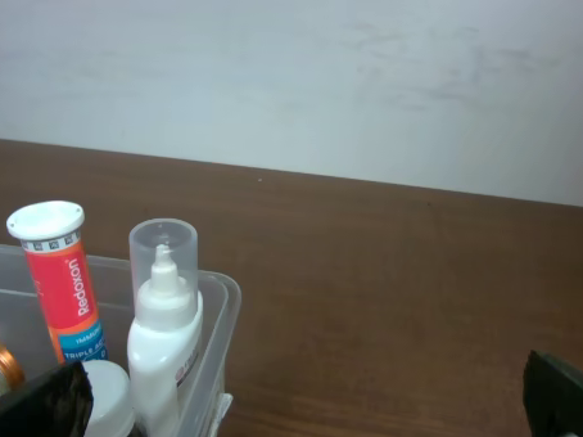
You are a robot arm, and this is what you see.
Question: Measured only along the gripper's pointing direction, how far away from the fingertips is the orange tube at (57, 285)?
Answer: 4.2 inches

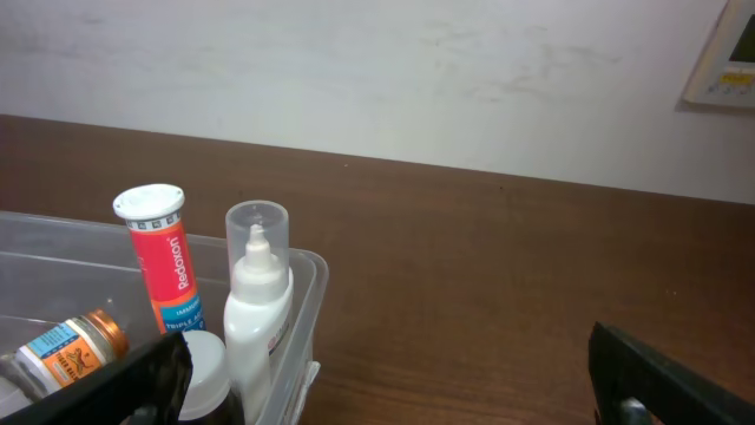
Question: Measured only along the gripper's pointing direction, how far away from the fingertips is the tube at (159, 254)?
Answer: 4.2 inches

